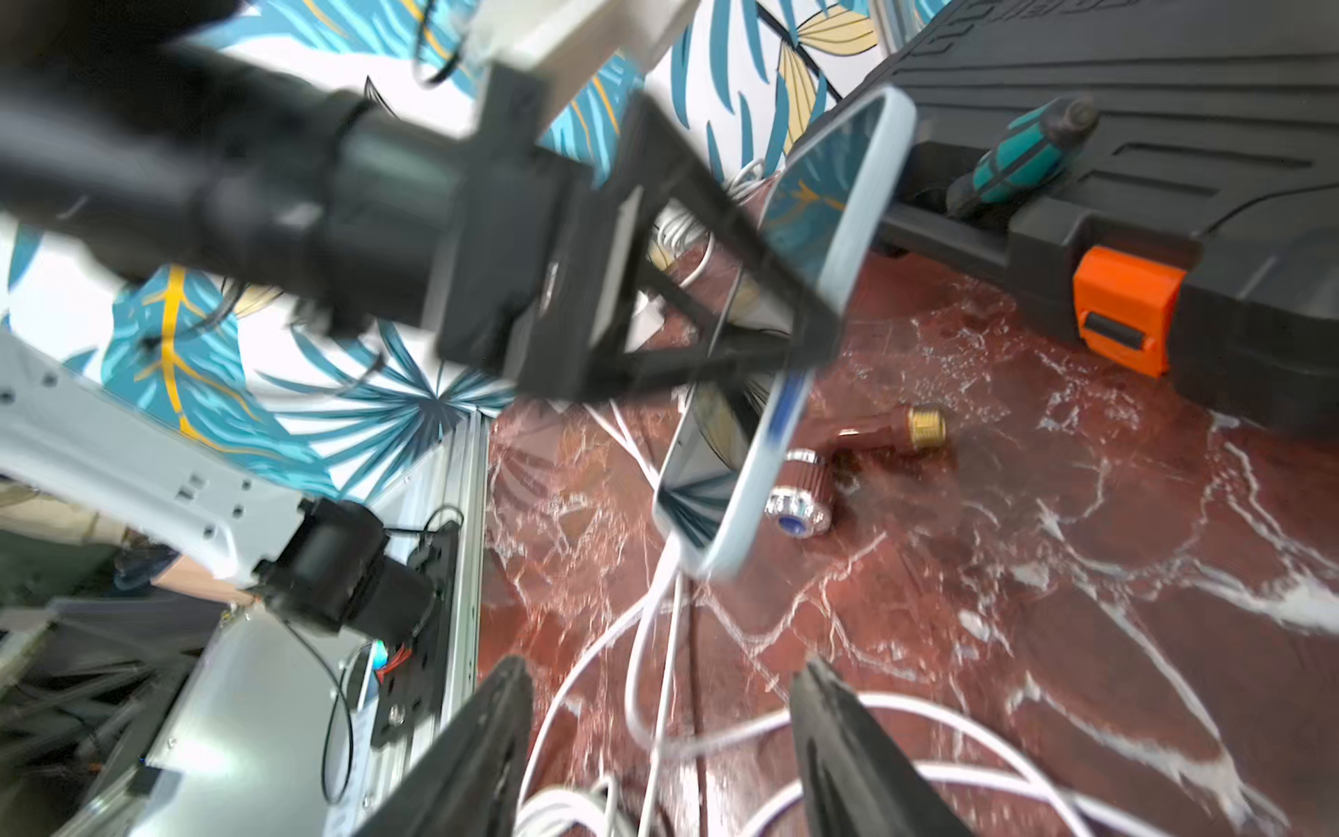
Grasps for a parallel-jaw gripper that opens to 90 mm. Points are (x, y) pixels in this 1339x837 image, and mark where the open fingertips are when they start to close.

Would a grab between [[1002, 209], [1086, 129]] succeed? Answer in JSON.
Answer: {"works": true}

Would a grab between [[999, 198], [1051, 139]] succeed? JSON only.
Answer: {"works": true}

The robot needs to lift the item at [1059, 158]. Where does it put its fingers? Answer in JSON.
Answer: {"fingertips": [[941, 206], [1165, 116]]}

